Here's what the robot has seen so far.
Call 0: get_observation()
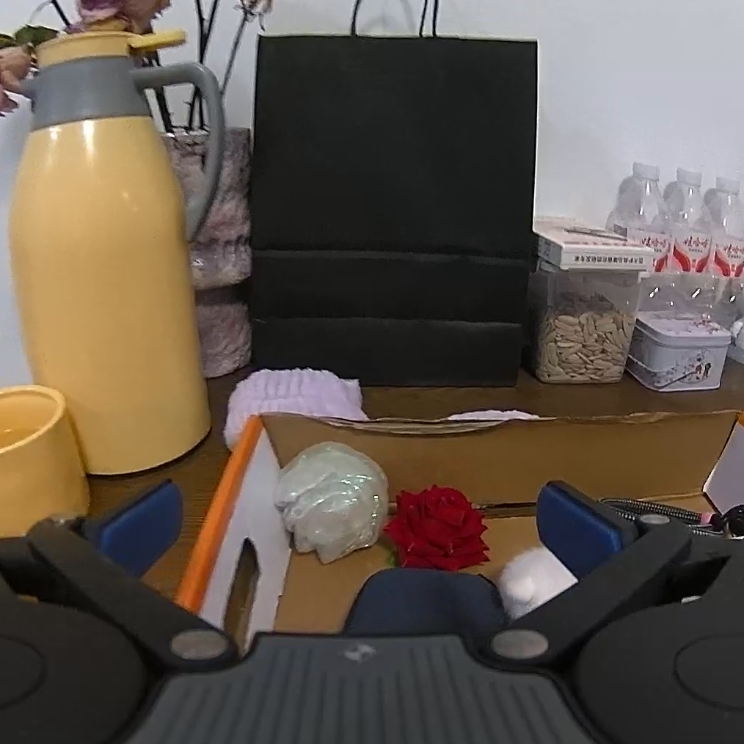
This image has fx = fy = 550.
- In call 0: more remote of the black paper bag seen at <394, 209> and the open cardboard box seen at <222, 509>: black paper bag
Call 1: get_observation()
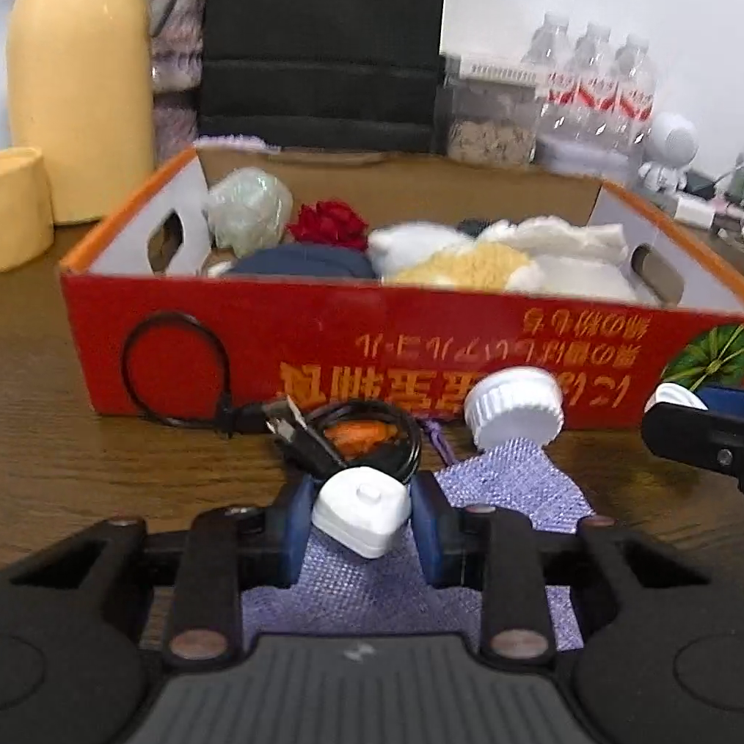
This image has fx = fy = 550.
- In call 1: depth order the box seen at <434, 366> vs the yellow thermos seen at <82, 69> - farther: yellow thermos
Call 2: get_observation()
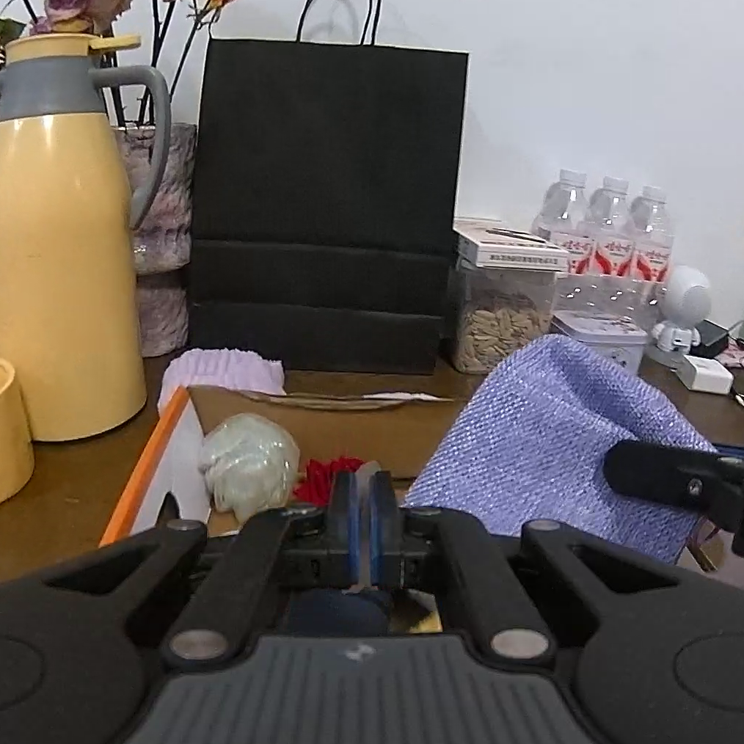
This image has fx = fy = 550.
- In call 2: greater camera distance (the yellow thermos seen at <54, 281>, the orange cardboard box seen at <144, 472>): yellow thermos
